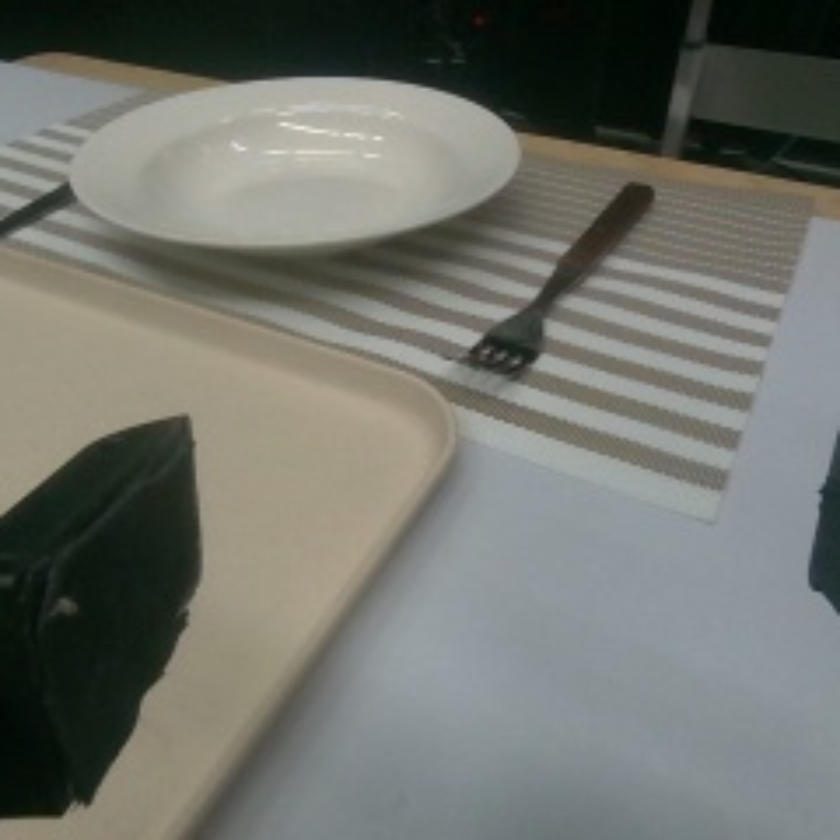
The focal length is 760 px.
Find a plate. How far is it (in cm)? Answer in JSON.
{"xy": [288, 166], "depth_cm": 41.9}
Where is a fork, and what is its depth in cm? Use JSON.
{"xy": [509, 344], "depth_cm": 29.6}
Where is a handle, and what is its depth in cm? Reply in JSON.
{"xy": [628, 204], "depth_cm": 38.2}
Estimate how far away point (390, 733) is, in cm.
17.9
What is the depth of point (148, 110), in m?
0.408
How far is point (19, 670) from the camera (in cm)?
6.1
